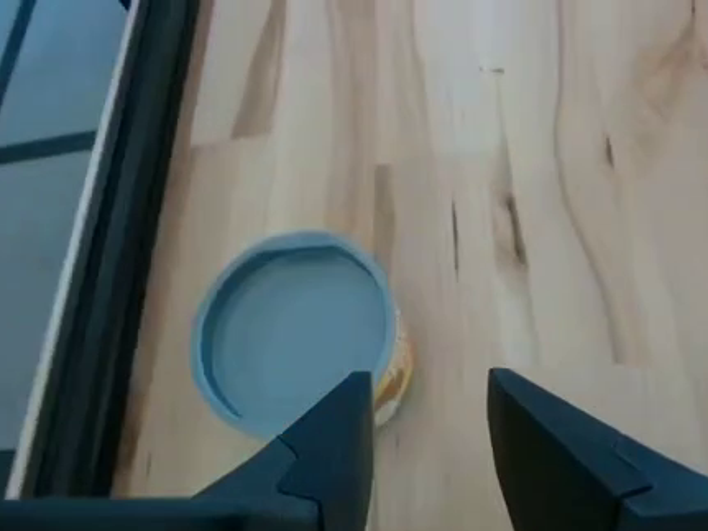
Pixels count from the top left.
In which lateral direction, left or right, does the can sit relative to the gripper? From what I can see, left.
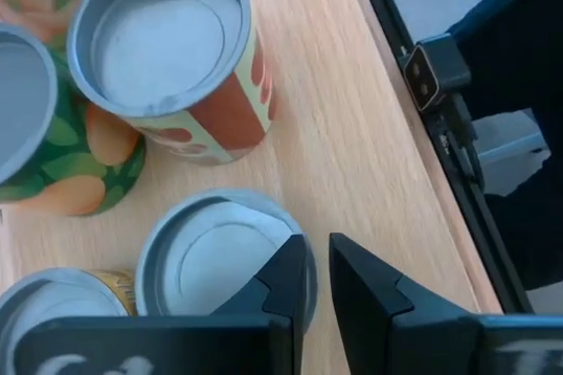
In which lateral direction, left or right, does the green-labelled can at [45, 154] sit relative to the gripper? From what I can see, left.
